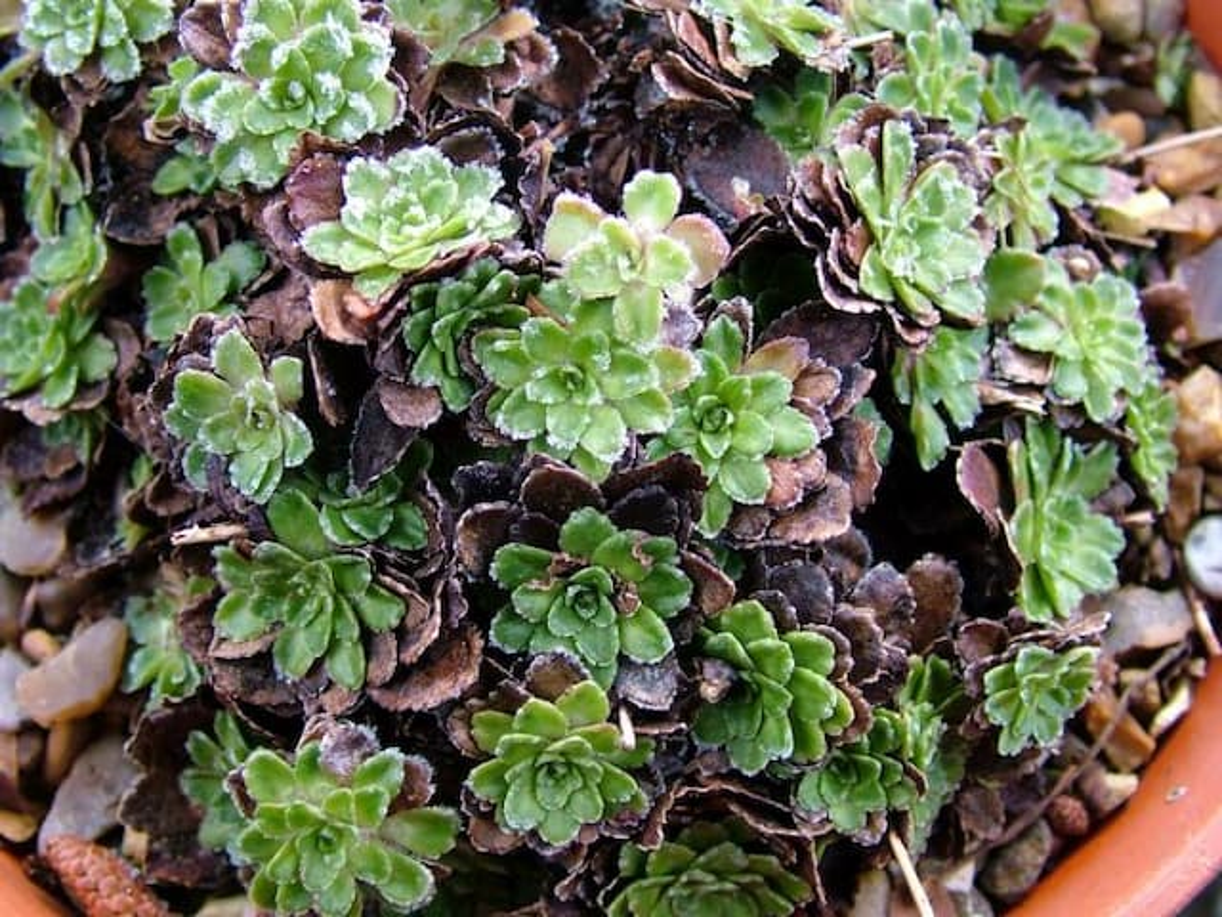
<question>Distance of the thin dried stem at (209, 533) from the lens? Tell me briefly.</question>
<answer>Close to 25.5 centimetres.</answer>
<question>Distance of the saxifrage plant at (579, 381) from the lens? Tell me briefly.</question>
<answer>Close to 24.5 centimetres.</answer>
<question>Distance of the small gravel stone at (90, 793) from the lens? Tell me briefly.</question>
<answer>Close to 28.7 centimetres.</answer>
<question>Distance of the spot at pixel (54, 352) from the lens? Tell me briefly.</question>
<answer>Close to 28.2 centimetres.</answer>
